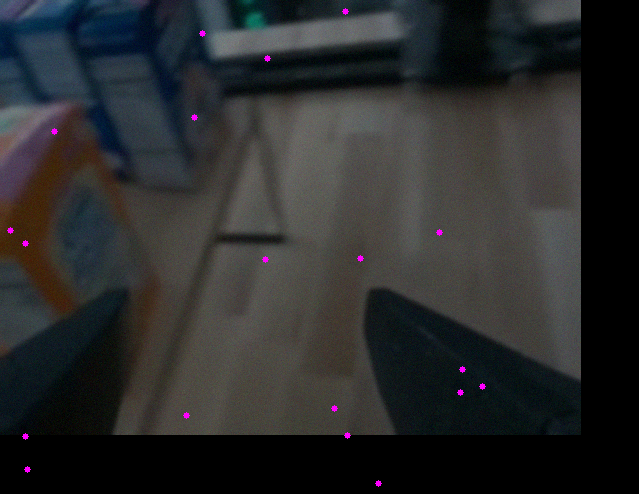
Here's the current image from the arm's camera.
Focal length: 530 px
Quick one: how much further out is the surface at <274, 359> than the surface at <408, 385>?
That's about 318 millimetres.
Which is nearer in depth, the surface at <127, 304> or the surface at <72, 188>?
The surface at <127, 304>, I think.
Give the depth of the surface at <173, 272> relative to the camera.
Around 288 millimetres.
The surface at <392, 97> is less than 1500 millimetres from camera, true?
Yes
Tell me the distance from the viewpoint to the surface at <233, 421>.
377 millimetres from the camera.
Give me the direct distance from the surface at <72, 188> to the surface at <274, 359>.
About 259 millimetres.
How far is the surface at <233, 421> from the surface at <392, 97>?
My estimate is 413 millimetres.
